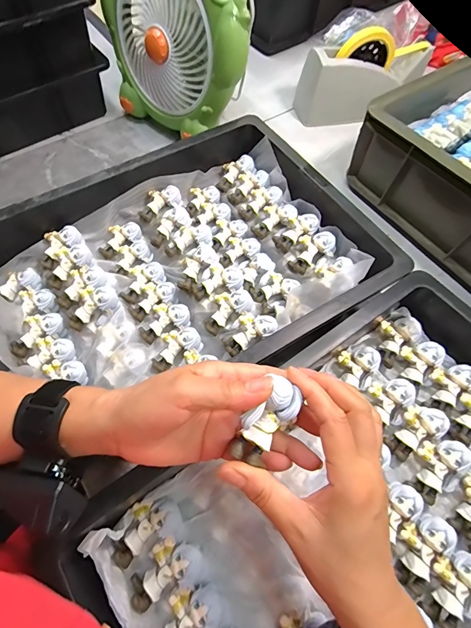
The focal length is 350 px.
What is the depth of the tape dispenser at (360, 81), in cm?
59.0
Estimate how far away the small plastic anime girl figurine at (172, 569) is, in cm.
28.5
